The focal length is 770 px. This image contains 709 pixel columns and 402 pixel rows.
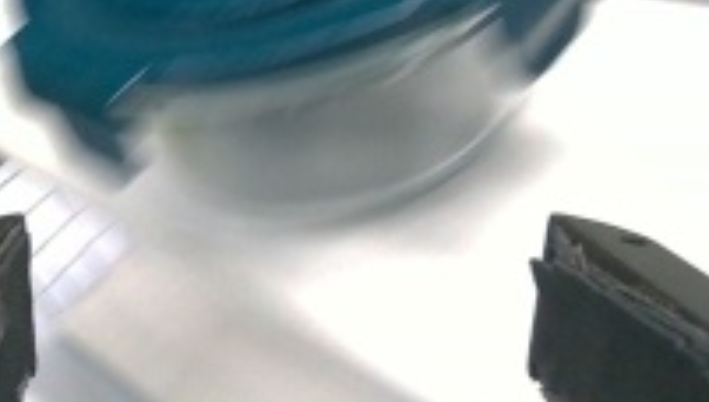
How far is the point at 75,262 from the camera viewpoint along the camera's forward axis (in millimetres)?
492

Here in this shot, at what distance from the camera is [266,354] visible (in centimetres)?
41.1

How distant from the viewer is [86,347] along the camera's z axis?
1.438 ft

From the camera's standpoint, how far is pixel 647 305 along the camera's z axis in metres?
0.086

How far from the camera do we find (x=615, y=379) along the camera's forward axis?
90mm

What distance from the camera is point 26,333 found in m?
0.087

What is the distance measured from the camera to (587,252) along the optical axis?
0.097 meters

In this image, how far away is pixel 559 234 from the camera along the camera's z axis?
10.2cm

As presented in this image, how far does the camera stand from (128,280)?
467 millimetres
